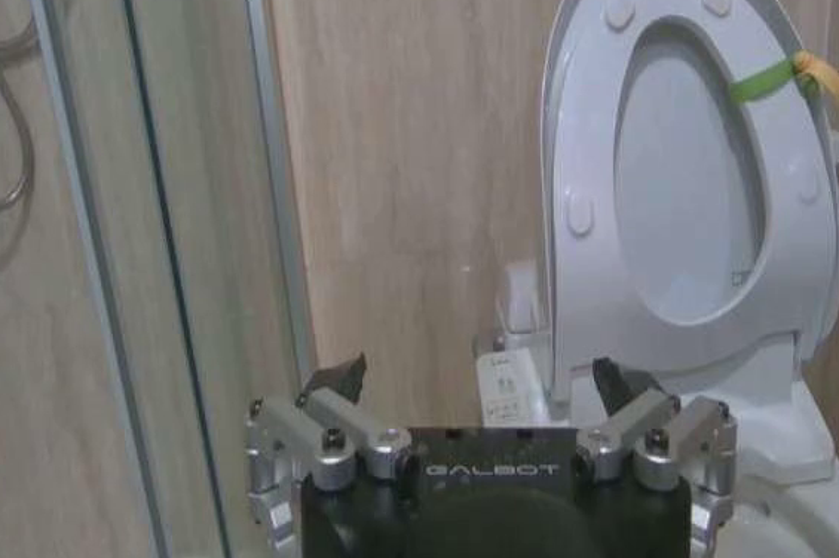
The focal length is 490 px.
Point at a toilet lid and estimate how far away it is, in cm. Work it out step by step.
Pixel: (692, 221)
Edges: (543, 162), (829, 146)
Size in the image = √((829 - 543)² + (162 - 146)²) = 286 px
Real size ≈ 37.2 cm
Depth = focal length × real size / size in the image = 490 × 37.2 / 286 = 63.7 cm
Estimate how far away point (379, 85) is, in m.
0.909
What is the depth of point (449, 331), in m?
1.003
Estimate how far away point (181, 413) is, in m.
0.983
